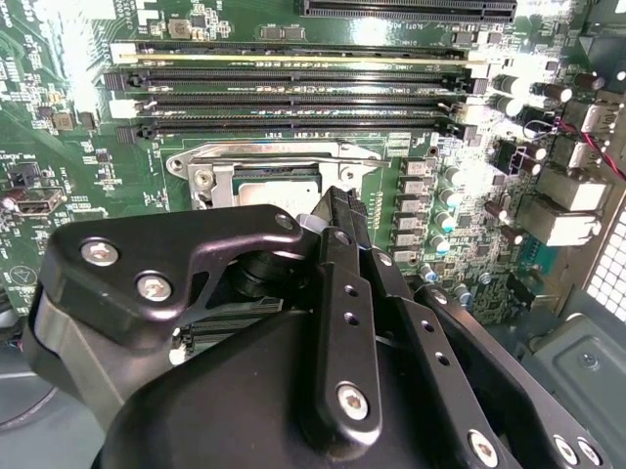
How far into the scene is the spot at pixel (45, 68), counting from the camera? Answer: ~15.5 cm.
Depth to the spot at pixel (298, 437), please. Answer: ~6.4 cm.
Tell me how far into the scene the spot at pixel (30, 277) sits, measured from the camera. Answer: ~19.9 cm.
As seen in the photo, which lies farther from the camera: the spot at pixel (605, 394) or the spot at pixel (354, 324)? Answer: The spot at pixel (605, 394).
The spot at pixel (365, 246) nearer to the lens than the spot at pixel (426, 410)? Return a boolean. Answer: False
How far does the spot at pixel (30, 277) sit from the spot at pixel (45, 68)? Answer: ~10.7 cm.
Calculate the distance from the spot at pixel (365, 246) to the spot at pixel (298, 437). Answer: ~7.6 cm.
